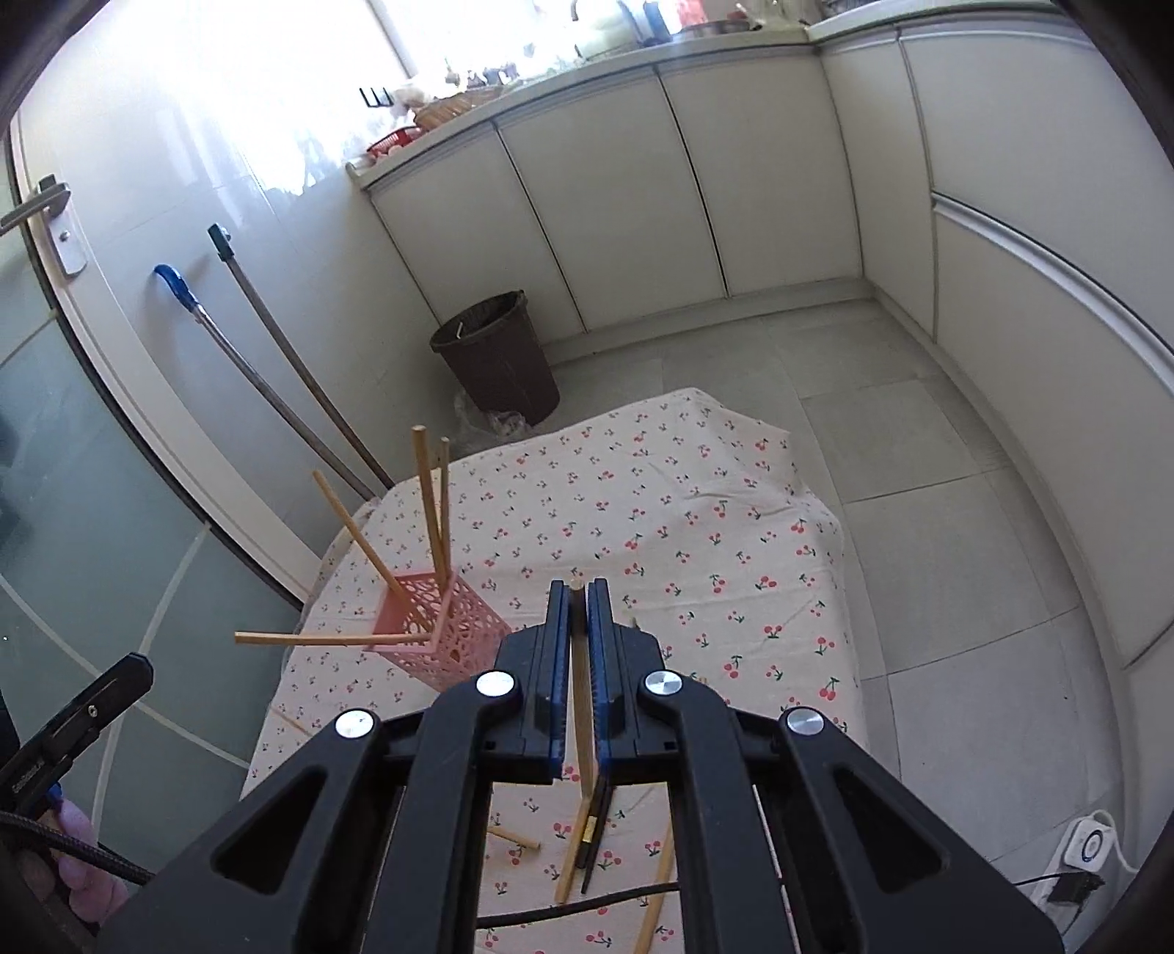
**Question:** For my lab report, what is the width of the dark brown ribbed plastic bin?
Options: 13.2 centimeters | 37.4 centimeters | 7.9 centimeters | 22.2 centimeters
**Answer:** 22.2 centimeters

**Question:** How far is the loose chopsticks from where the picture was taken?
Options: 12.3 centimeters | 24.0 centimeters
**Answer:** 24.0 centimeters

